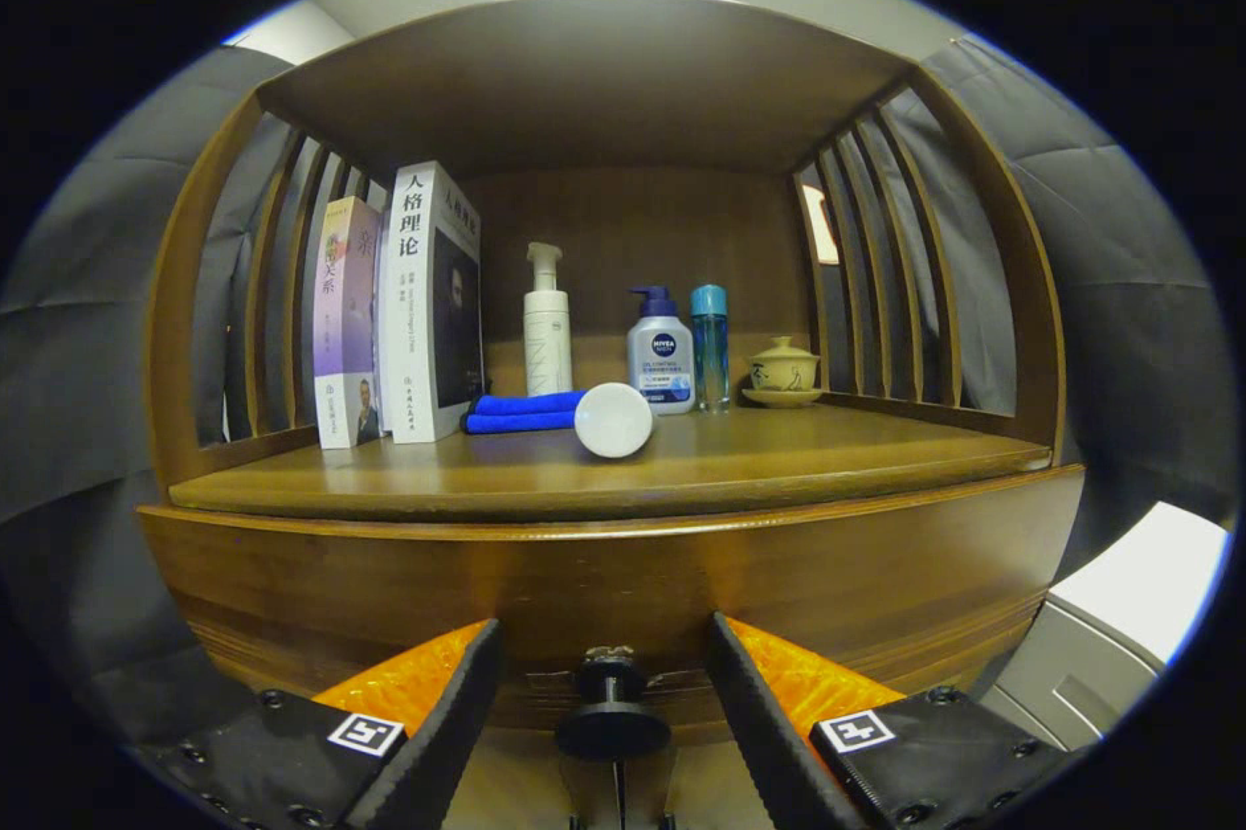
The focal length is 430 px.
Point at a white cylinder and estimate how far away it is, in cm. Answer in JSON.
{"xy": [613, 420], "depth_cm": 20.3}
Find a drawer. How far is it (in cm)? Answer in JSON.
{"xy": [601, 597], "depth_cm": 13.9}
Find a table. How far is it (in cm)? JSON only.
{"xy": [760, 471], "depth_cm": 16.7}
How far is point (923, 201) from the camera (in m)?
0.223
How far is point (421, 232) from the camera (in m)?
0.263
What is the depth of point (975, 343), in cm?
68.7
